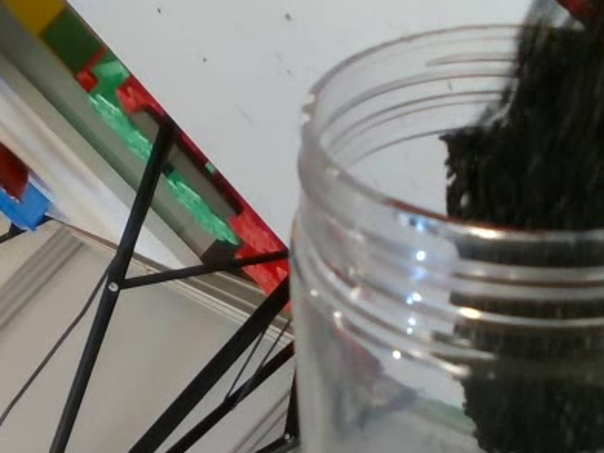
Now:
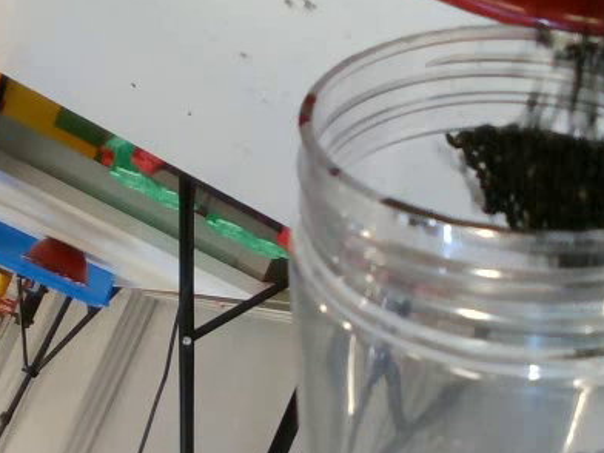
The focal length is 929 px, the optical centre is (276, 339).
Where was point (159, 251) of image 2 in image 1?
[111, 194]
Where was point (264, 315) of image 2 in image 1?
[182, 290]
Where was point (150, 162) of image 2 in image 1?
[134, 101]
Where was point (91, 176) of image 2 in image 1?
[68, 94]
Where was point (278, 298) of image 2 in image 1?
[202, 278]
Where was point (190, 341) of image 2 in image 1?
[116, 288]
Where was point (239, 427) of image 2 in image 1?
[125, 392]
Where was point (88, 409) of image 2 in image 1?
out of view
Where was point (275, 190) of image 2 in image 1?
[257, 167]
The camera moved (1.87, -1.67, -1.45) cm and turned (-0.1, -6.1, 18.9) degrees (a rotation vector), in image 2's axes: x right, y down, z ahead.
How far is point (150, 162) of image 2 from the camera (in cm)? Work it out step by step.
Match in image 1: (134, 101)
Lens distortion: small
With the camera's turn undone = (134, 101) rotated by (0.1, 6.1, -18.9) degrees = (164, 145)
Disparity in y = 145 - 162 = -17 px
Pixels from centre = 145 - 339 = -194 px
Depth = (focal length * move down - pixels from centre * move ahead) / disparity = (929 * (-1.67) - (-194) * (-1.45)) / (-17) = (-1551.43 - 281.3) / (-17) = -1832.73 / (-17) = 107.8 cm
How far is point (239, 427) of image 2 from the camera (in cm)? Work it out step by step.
Match in image 1: (125, 392)
Lens distortion: small
With the camera's turn undone = (125, 392) rotated by (0.1, 6.1, -18.9) degrees = (248, 419)
Disparity in x = 248 - 239 = 9 px, too small to triangulate
Depth ≈ 199.4 cm
